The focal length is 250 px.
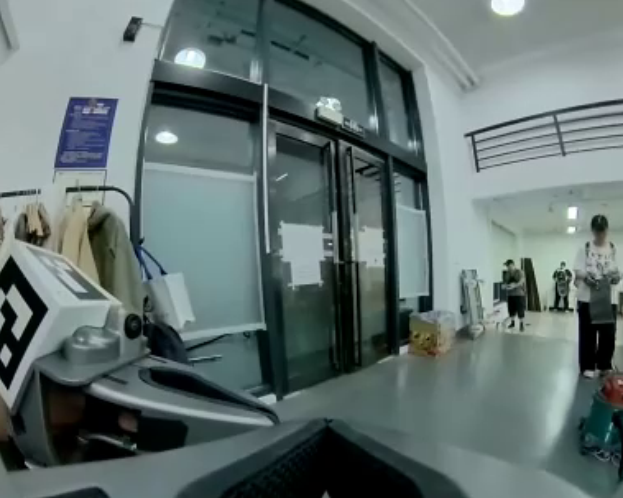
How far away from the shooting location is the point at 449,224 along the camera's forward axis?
3427 mm

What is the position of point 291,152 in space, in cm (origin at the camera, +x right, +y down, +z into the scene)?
(-18.8, -91.5, 234.6)

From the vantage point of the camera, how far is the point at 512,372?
1917 mm

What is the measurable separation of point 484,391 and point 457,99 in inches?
204.37

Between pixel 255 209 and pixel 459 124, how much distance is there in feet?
14.114

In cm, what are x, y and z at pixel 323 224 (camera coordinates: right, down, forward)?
(11.0, -24.3, 245.9)

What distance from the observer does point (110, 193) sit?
3.680 feet

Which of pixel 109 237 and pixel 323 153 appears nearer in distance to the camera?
pixel 109 237

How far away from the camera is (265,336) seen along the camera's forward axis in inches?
77.38

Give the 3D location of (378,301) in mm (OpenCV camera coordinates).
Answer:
(795, 605, 2812)

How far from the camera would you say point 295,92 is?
2.509 m

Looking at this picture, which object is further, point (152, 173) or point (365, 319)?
point (365, 319)

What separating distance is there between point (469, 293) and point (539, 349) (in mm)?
1351

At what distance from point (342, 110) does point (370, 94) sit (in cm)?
76.3

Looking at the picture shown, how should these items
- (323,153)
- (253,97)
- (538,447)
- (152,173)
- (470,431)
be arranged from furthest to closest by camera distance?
1. (323,153)
2. (253,97)
3. (152,173)
4. (470,431)
5. (538,447)

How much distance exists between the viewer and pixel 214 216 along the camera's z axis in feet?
6.269

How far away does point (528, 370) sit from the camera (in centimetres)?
186.5

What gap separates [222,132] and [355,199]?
142.8 cm

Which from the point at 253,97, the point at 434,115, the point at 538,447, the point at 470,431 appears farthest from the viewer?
the point at 434,115

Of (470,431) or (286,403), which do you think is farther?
(286,403)

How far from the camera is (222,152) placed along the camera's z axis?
79.71 inches

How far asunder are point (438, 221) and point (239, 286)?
9.744ft

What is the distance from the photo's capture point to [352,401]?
5.857ft
